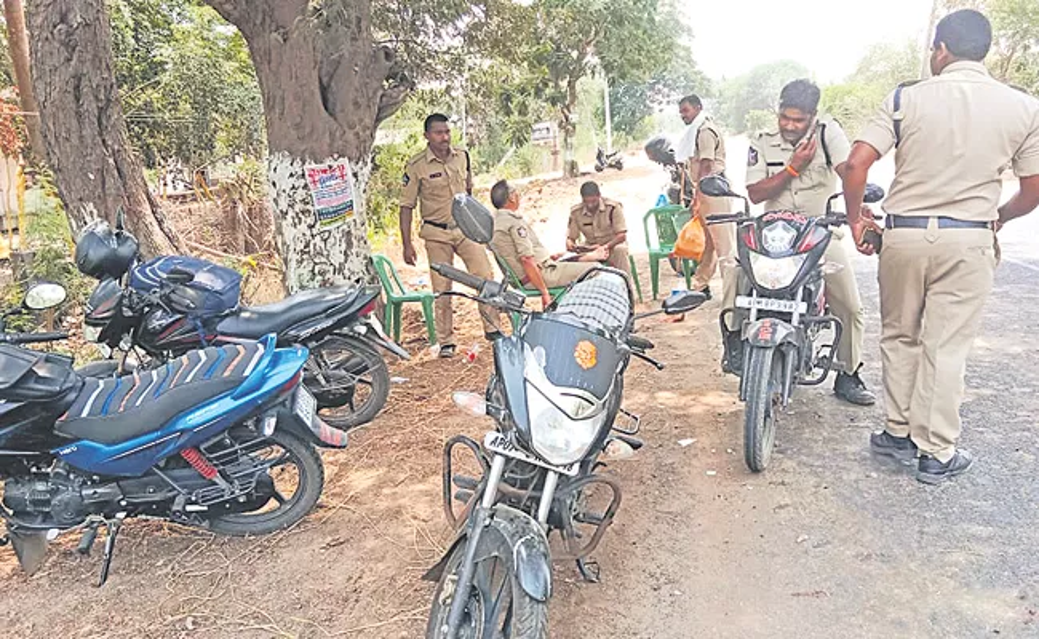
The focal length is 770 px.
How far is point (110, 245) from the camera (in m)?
3.904
